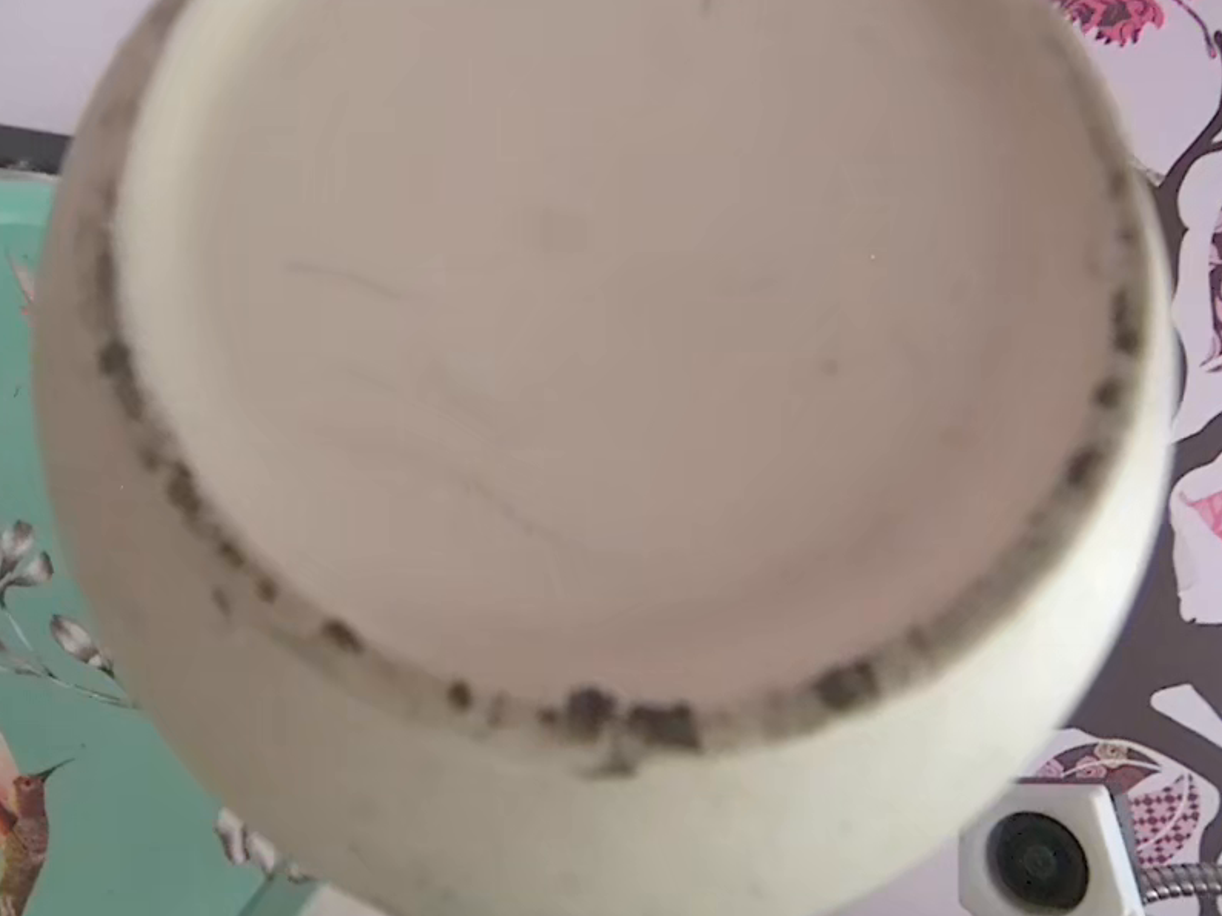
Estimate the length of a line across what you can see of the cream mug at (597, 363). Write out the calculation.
Real size ≈ 6.9 cm
Endpoints: (141, 21), (1064, 713)
Size in the image = √((1064 − 141)² + (713 − 21)²) = 1154 px
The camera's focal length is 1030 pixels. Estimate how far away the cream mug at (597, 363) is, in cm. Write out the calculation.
Depth = focal length × real size ÷ size in the image = 1030 × 6.9 ÷ 1154 = 6.2 cm
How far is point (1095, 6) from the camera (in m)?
0.521
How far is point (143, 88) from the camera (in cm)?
6.4
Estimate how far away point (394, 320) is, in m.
0.061
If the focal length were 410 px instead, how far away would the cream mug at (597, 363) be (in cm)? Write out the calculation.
Depth = focal length × real size ÷ size in the image = 410 × 6.9 ÷ 1154 = 2.5 cm
